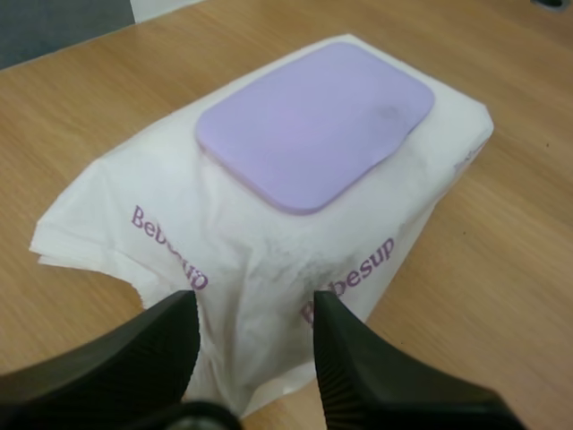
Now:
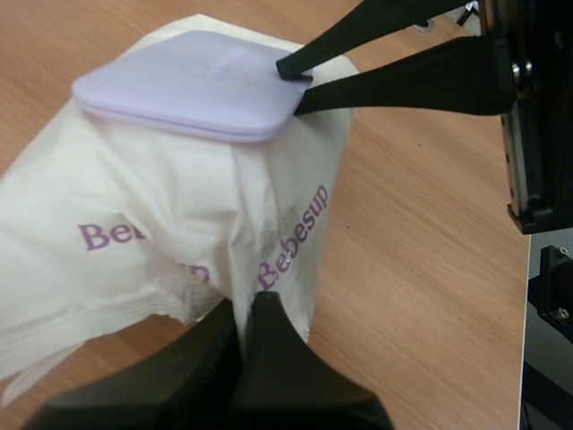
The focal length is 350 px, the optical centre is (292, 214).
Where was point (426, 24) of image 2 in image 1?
[559, 3]
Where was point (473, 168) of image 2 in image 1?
out of view
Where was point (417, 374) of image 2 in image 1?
[544, 394]
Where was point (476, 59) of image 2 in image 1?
out of view
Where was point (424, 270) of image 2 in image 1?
[553, 284]
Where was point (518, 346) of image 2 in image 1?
out of view
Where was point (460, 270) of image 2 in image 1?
out of view
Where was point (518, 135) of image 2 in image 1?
out of view
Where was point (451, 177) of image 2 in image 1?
out of view
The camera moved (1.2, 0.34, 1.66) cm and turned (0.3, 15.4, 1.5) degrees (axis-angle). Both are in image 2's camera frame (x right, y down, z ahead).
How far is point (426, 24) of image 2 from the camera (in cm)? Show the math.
Match in image 1: (559, 3)
Lens distortion: small
Without the rotation = (559, 3) rotated by (-0.3, -15.4, -1.5) degrees = (428, 30)
Parallax in y = 30 - 24 = 6 px, too small to triangulate
Depth by eye: about 50.9 cm
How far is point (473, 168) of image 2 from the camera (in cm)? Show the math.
Match in image 1: out of view, so can't triangulate
Depth by eye: about 33.3 cm
